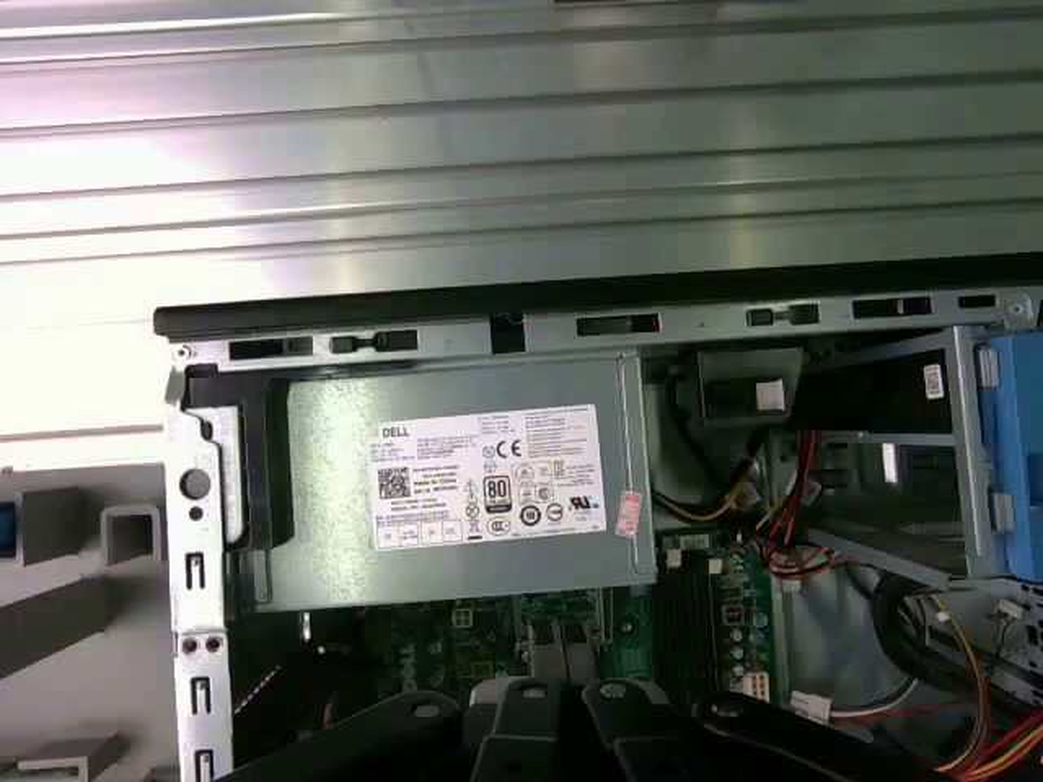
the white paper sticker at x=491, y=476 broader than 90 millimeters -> No.
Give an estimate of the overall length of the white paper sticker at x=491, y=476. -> Roughly 7.7 centimeters.
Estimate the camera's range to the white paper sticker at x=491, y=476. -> That's 21.5 centimeters.
